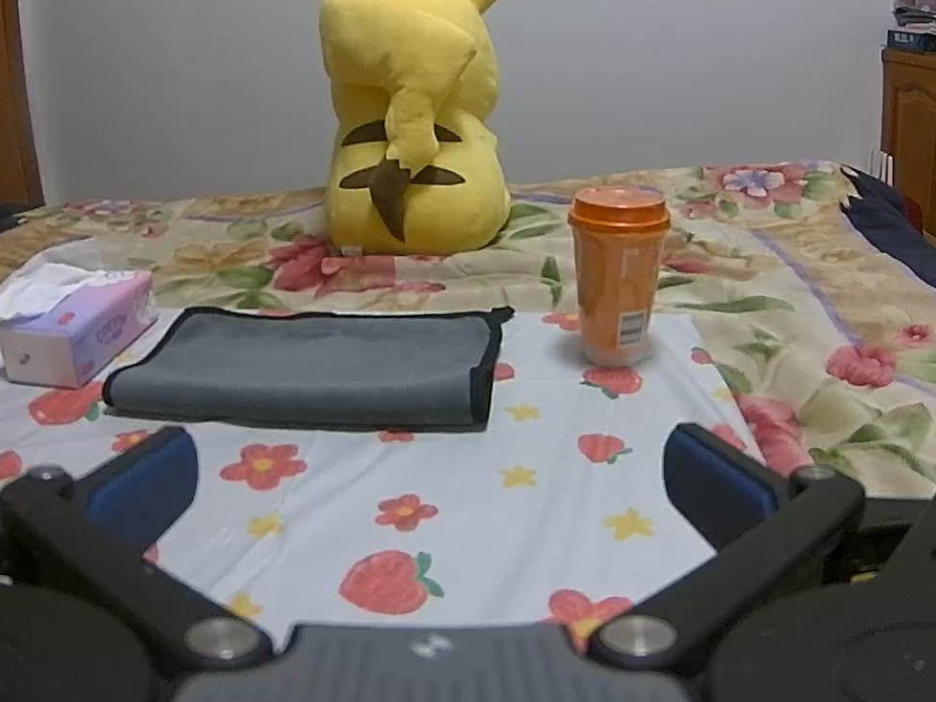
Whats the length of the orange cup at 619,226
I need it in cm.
14.3 centimeters
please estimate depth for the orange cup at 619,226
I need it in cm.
51.2 centimeters
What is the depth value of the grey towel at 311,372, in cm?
53.4 centimeters
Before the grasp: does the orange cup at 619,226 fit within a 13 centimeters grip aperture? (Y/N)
Y
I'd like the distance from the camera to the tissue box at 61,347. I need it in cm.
53.4 centimeters
